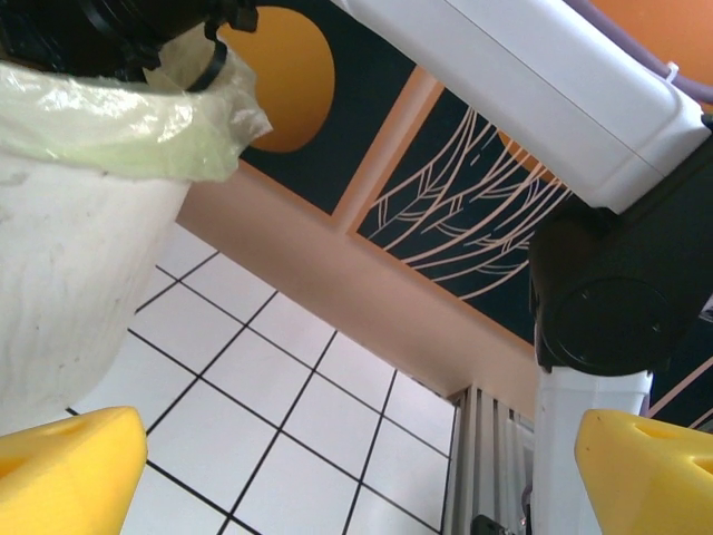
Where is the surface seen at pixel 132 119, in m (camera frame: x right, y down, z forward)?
(-0.096, -0.065, 0.189)

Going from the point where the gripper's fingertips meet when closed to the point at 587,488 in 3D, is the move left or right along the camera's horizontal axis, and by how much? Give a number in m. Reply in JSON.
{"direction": "right", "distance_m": 0.048}

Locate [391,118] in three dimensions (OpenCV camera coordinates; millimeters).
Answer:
(47, -189, 550)

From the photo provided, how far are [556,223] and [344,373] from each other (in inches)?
14.41

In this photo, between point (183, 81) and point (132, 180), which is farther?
point (183, 81)

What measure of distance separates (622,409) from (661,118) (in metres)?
0.153

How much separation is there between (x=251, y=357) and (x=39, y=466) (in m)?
0.453

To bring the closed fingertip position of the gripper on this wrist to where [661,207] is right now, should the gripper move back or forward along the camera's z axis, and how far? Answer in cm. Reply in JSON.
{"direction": "forward", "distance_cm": 8.9}

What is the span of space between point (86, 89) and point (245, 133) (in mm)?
91

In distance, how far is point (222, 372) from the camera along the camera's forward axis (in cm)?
47.3

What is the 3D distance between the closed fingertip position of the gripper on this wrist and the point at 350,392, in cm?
46.5

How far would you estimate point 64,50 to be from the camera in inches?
9.38

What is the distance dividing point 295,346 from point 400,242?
0.202 metres

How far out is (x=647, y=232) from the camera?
187 millimetres

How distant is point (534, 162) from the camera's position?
0.526m

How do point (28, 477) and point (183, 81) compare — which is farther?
point (183, 81)

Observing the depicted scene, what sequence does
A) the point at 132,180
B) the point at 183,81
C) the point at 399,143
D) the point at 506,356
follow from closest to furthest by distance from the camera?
the point at 132,180, the point at 183,81, the point at 399,143, the point at 506,356

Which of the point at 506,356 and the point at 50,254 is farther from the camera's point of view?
the point at 506,356

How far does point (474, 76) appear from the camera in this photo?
0.199 m

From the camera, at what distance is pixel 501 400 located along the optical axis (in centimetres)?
68.2

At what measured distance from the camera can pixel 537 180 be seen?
53.3cm

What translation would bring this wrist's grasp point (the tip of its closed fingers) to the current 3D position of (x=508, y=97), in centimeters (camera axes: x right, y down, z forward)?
(6.8, -11.2, 10.4)

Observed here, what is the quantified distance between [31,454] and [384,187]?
546mm

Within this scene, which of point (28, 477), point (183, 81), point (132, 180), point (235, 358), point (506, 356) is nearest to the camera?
point (28, 477)

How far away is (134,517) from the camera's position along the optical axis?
0.334 meters

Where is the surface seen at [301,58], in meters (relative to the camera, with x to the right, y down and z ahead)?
(-0.066, -0.265, 0.549)

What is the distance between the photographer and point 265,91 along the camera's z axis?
1.893 feet
